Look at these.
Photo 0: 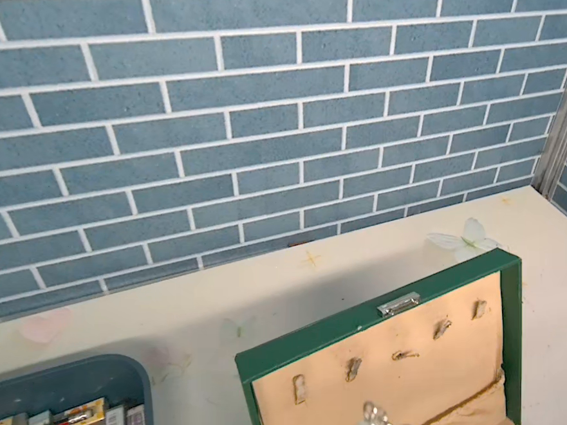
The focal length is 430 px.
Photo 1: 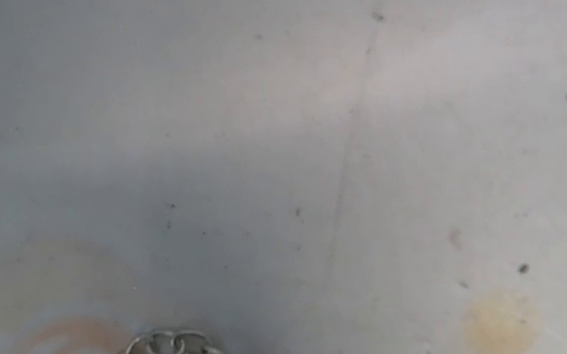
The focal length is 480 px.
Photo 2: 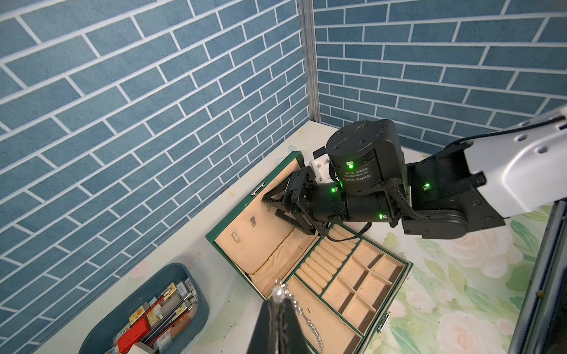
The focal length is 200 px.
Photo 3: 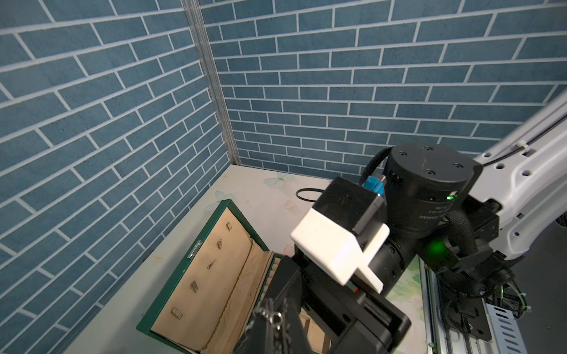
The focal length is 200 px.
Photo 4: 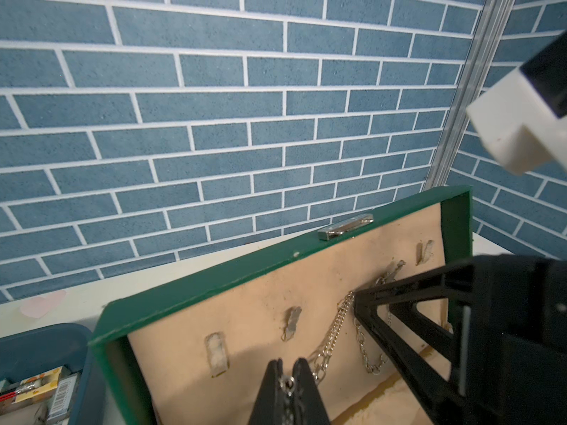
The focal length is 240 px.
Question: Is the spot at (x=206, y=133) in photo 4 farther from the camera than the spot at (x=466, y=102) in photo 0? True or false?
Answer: False.

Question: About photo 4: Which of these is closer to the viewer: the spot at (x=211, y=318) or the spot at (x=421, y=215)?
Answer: The spot at (x=211, y=318).

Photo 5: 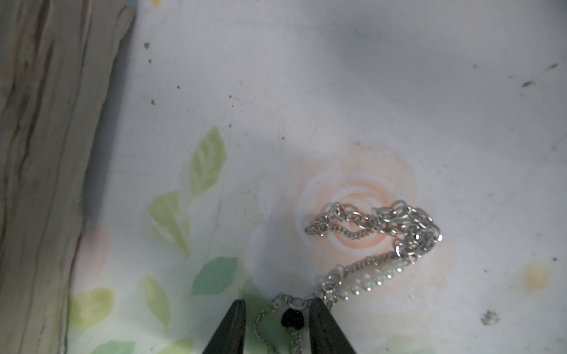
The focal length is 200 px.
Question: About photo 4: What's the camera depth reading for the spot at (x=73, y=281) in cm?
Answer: Approx. 38.0 cm.

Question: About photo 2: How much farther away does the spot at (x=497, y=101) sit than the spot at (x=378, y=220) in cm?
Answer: Approx. 21.7 cm.

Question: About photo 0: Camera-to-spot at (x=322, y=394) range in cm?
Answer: Approx. 29.8 cm.

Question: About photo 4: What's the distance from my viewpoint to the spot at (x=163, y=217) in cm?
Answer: Approx. 40.1 cm.

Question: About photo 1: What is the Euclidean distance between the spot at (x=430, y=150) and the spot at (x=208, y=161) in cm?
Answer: Approx. 3.7 cm.

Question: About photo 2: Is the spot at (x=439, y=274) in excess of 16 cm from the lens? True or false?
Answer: True.

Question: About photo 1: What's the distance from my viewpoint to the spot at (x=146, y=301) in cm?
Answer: Approx. 8.8 cm.

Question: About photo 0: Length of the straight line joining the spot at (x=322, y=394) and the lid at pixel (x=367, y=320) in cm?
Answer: Approx. 5.6 cm.

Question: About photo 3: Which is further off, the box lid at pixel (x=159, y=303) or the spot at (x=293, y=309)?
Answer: The box lid at pixel (x=159, y=303).

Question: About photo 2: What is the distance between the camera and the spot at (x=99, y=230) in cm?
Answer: Approx. 48.7 cm.

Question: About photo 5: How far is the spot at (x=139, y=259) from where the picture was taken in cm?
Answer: Approx. 9.5 cm.

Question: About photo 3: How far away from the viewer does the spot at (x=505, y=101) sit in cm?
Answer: Approx. 46.7 cm.

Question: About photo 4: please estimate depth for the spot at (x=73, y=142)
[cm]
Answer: Approx. 31.2 cm.

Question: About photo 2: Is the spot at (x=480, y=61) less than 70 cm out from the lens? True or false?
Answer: True.

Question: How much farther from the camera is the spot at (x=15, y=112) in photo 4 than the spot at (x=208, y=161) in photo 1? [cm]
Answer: 19.6 cm.

